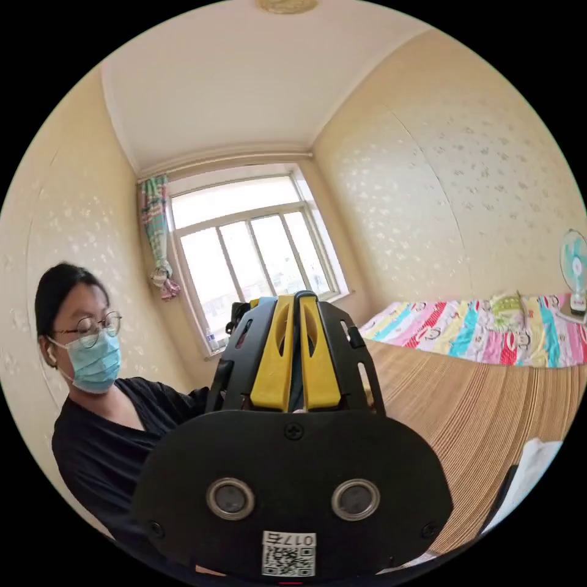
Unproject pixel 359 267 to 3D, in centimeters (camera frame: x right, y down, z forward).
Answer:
(94.7, -45.3, 230.7)

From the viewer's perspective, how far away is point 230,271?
1.924 metres

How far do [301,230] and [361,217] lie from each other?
87.2cm

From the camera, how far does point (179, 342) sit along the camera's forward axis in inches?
60.78

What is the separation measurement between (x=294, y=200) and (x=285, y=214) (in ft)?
1.038

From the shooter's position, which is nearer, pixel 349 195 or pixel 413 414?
pixel 413 414

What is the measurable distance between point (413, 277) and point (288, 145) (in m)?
2.468

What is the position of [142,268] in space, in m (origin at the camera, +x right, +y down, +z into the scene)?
(-1.536, -0.311, 1.318)

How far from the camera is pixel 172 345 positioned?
149.3 cm

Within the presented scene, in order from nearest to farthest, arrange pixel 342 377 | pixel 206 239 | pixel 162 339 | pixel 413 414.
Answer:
pixel 342 377
pixel 413 414
pixel 162 339
pixel 206 239

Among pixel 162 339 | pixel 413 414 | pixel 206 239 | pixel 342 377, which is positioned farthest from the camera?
pixel 206 239

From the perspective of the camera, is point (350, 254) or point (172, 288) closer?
point (172, 288)

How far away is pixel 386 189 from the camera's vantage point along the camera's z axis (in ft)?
4.683

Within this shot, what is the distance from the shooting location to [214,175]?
1.782 m

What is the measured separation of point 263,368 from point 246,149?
2751 millimetres

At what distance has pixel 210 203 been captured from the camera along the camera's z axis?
6.251 ft

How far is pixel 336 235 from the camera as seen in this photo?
87.56 inches

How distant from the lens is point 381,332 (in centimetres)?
143.2

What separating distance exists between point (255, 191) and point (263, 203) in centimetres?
23.4

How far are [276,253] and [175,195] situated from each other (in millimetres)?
1630

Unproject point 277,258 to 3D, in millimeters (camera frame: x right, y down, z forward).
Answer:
(-204, -536, 2192)

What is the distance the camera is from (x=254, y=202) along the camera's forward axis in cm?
213.0

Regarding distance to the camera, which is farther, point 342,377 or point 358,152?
point 358,152
